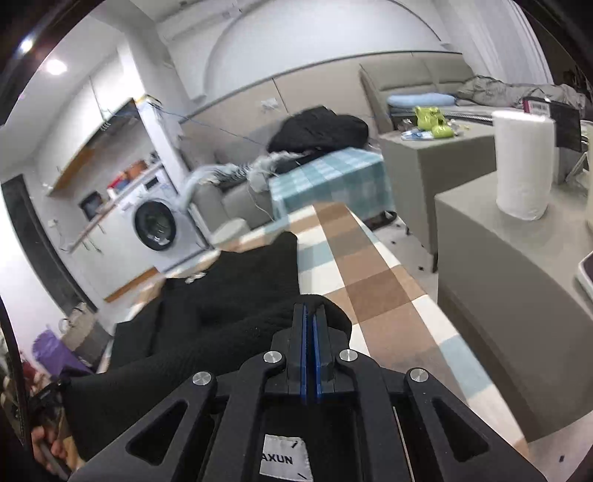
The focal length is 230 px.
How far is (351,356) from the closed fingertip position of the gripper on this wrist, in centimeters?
5.4

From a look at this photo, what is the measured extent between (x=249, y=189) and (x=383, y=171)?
1.116 meters

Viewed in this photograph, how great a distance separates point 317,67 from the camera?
2.084 meters

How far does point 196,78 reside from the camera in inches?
72.35

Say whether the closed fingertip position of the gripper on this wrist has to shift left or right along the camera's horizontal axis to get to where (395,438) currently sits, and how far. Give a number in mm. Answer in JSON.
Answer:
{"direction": "right", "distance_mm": 22}

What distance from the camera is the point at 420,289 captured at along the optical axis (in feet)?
0.805

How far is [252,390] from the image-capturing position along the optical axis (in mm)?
60

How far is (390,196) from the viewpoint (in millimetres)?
1139

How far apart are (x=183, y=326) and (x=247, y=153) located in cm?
240.7

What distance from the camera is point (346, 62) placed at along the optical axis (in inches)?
82.04

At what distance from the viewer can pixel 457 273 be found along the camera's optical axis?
287mm

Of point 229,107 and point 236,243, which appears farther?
point 229,107

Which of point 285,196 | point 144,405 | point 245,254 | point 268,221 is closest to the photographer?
point 144,405

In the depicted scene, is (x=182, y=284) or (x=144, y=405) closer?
(x=144, y=405)

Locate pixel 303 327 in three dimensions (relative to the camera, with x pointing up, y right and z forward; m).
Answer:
(-0.033, -0.001, 0.099)

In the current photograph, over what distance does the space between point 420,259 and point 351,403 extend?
96.2cm

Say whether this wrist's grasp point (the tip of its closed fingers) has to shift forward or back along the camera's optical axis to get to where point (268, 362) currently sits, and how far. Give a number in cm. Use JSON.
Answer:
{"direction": "back", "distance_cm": 5.4}

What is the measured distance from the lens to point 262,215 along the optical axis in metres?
1.876

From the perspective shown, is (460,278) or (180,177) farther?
(180,177)

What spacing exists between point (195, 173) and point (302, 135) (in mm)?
991

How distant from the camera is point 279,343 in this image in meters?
0.091

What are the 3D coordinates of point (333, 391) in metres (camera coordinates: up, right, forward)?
(-0.044, 0.010, 0.064)

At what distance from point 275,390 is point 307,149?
1.842 m

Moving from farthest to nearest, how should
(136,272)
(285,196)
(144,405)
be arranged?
(136,272)
(285,196)
(144,405)

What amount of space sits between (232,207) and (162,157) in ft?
3.217

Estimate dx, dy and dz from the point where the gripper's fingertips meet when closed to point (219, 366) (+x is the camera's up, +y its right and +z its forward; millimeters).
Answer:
(-50, -67, 25)

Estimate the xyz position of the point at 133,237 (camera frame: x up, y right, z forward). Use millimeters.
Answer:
(212, -2023, 2125)
